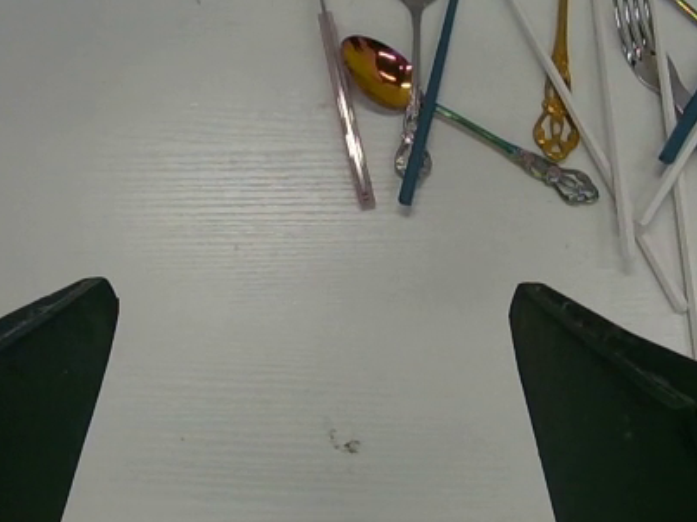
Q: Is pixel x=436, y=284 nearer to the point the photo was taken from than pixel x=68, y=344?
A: no
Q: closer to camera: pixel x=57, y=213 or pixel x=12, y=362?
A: pixel x=12, y=362
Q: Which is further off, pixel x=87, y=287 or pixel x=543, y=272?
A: pixel x=543, y=272
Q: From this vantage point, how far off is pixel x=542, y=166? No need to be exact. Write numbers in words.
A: thirty-seven centimetres
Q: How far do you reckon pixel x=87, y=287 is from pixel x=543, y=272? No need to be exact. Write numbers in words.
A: twenty-eight centimetres
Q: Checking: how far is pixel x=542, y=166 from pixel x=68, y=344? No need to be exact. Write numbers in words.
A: thirty centimetres
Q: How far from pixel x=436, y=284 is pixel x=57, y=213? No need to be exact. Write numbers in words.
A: twenty-one centimetres
